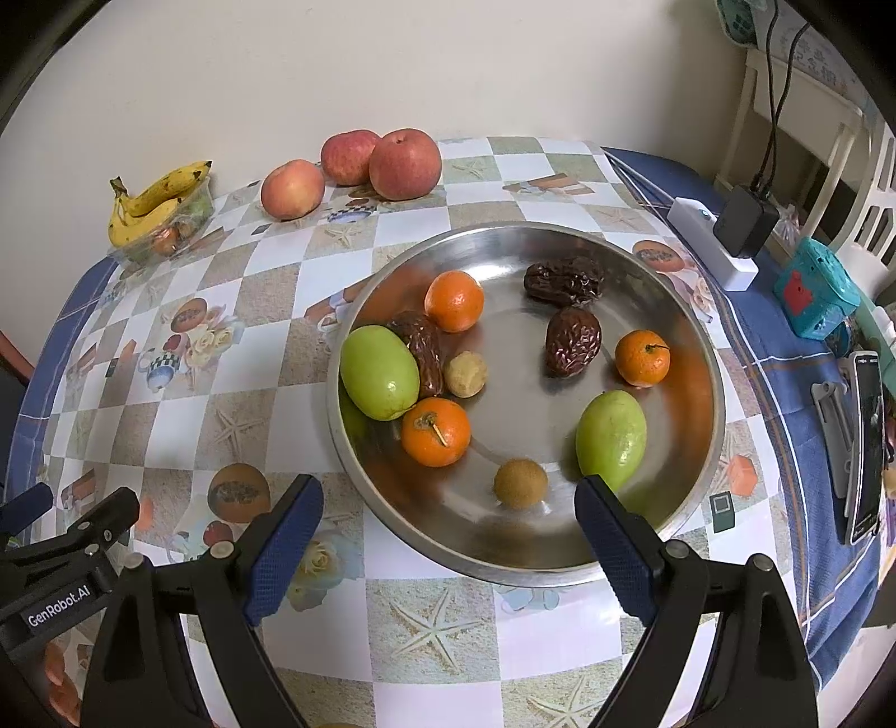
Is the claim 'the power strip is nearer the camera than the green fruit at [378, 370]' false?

yes

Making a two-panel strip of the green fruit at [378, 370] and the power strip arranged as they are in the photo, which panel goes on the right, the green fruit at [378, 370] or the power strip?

the power strip

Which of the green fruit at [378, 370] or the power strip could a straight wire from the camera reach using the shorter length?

the green fruit

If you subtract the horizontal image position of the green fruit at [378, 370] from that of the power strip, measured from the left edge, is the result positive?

yes

